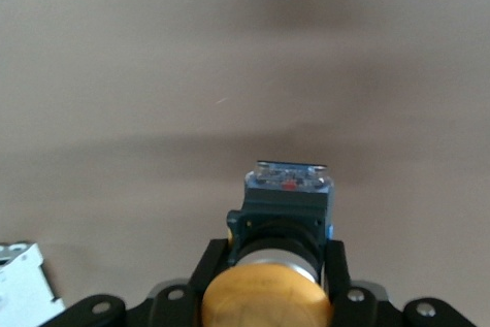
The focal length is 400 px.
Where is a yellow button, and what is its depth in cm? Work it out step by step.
Pixel: (264, 314)
Edge pixels: (202, 314), (329, 314)
Apparent size = 329 - 202 = 127 px
Physical size: about 3.7 cm
Distance from the camera = focal length * physical size / apparent size = 400 * 3.7 / 127 = 11.7 cm
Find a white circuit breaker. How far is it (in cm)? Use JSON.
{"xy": [14, 301], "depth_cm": 26.4}
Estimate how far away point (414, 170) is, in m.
0.26
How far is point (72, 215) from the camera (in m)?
0.28
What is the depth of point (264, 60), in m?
0.23
